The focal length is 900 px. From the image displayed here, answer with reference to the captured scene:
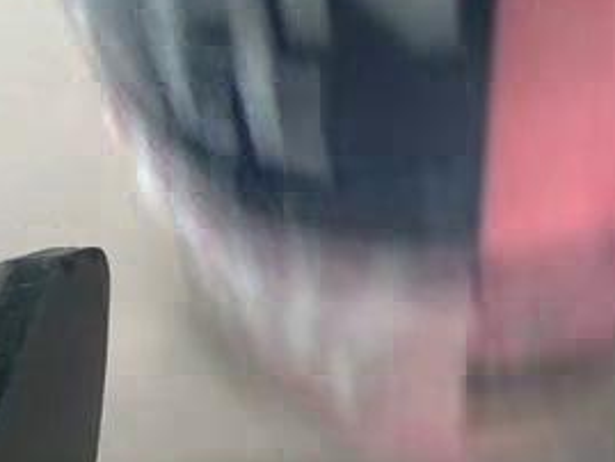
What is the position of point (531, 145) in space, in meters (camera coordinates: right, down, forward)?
(0.016, -0.006, 0.065)

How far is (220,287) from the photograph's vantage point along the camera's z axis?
0.11 meters

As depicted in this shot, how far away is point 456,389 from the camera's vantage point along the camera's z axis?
0.10 meters

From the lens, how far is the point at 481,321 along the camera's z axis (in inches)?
3.98

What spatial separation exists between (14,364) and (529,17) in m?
0.05

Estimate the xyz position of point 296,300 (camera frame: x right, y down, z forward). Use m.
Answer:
(-0.001, 0.007, 0.094)

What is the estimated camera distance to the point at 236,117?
0.06m

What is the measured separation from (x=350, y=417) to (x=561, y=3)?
0.06 metres

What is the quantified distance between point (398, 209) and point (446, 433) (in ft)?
0.13

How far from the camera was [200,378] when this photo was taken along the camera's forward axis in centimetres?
10.4

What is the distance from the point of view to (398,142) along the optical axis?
0.06m

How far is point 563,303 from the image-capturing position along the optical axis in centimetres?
10.1

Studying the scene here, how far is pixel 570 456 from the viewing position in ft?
0.32

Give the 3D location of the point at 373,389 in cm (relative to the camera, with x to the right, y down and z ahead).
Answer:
(0.7, 1.8, 10.1)

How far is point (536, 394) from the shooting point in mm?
99

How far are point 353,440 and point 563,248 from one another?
33 mm
